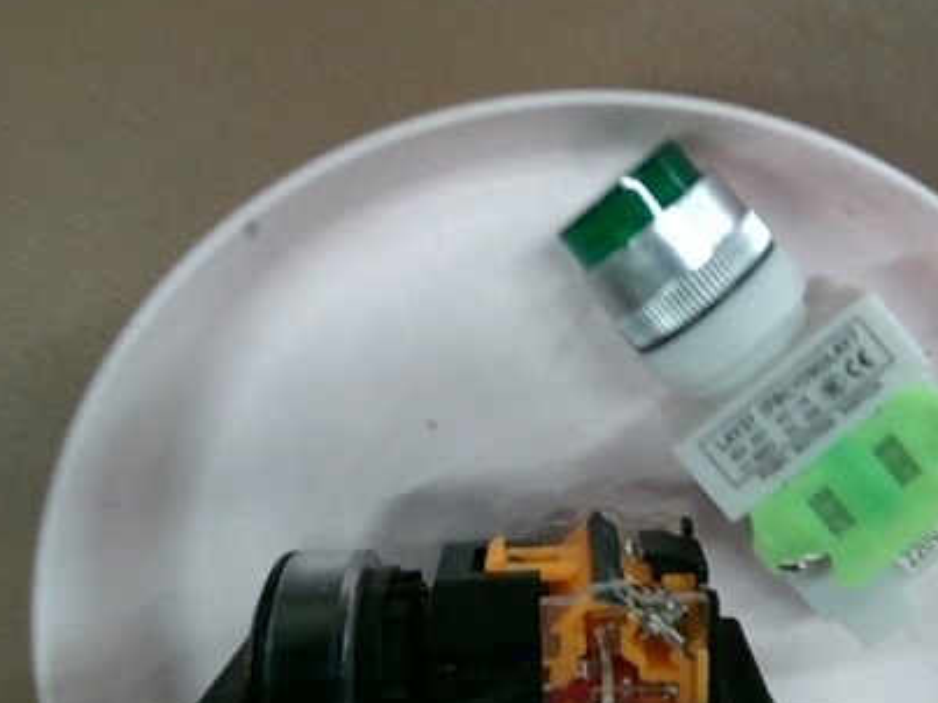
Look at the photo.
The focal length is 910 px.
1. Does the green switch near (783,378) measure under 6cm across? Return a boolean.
true
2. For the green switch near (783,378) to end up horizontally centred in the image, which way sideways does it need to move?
left
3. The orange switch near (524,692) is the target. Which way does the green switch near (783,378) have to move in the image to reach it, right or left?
left
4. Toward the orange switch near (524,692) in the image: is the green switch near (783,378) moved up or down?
down
